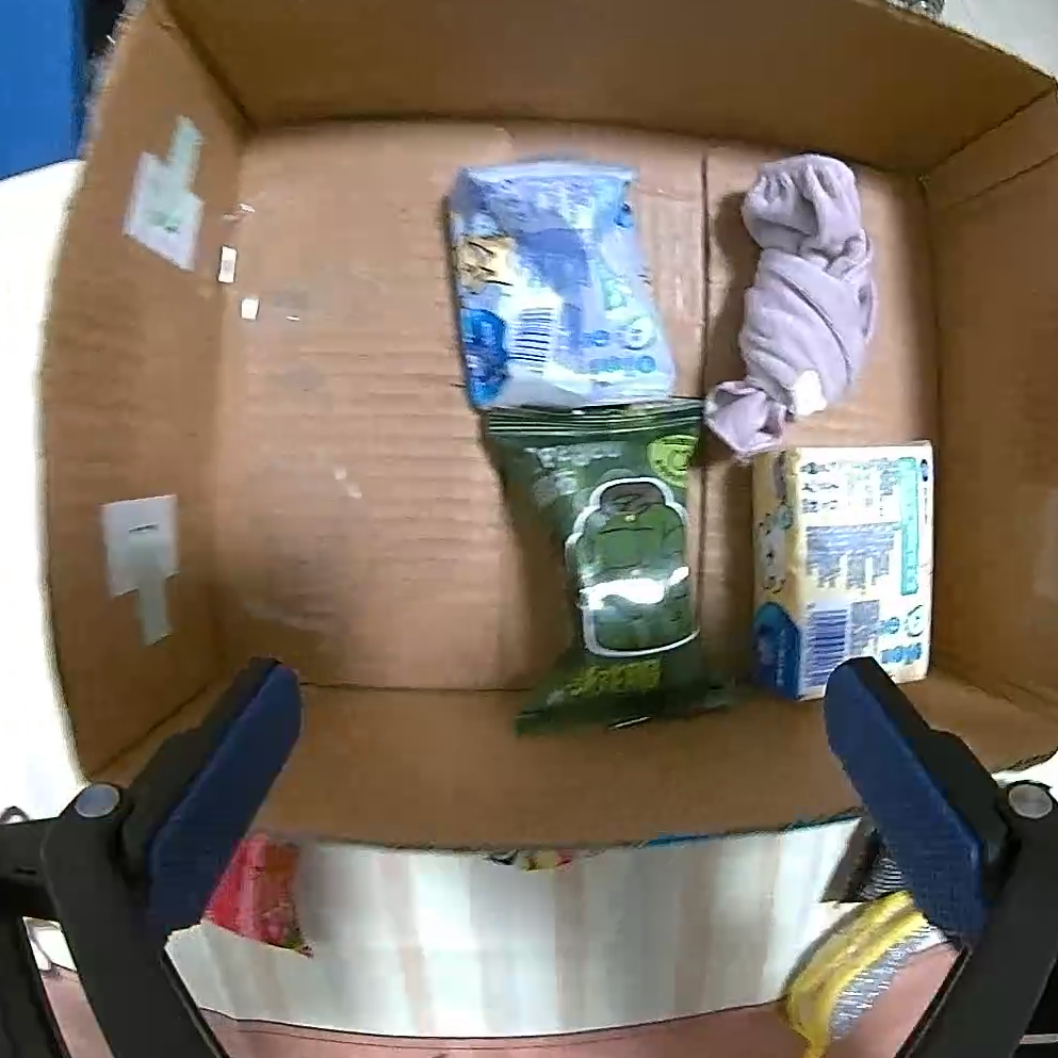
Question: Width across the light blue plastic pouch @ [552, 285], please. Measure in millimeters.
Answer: It measures about 77 mm.

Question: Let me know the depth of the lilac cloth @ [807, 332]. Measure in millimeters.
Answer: About 230 mm from the camera.

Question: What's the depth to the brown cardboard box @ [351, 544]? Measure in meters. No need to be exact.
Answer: Its depth is about 0.27 m.

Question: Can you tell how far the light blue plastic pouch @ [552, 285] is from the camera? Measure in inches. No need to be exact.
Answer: Around 10 in.

